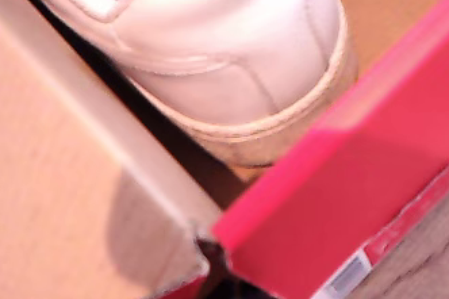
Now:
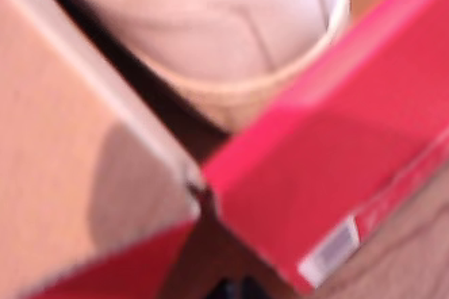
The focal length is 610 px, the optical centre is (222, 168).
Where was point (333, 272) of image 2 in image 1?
[344, 297]
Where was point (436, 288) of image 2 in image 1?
out of view
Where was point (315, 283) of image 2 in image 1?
out of view
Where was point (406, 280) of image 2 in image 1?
out of view
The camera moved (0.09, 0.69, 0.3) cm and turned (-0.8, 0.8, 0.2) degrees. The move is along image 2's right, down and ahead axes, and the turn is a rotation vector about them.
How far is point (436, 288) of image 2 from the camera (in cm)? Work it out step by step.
Match in image 1: out of view, so can't triangulate
Estimated depth ~ 19.7 cm
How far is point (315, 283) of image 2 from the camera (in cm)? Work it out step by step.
Match in image 1: out of view, so can't triangulate
Estimated depth ~ 19.6 cm
